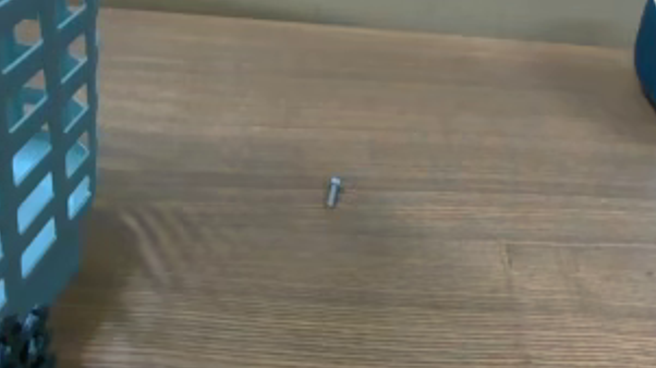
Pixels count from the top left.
(1) Next: point (214,31) or point (110,286), which is closer to the camera?
Solution: Point (110,286)
(2) Next: point (214,186) or point (199,92), which is closer to the camera?
Solution: Point (214,186)
(3) Next: point (365,342) or point (107,25), which is closer to the camera?
Solution: Point (365,342)
